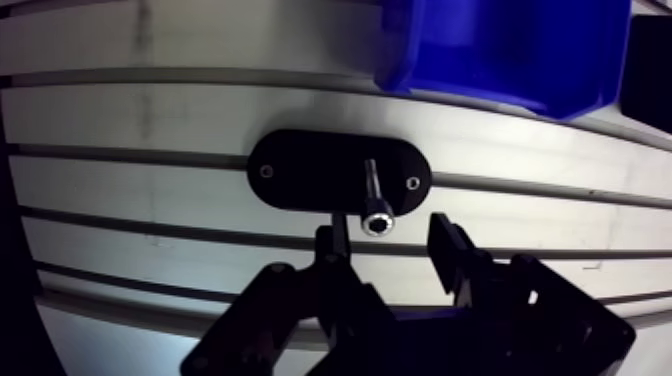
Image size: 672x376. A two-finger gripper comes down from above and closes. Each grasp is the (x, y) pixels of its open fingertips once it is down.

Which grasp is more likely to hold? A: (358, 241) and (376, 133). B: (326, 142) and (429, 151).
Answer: A

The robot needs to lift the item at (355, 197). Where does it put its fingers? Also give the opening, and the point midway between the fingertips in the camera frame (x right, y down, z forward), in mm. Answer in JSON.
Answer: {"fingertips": [[361, 129], [362, 246]], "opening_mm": 67, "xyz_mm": [21, 0, 201]}

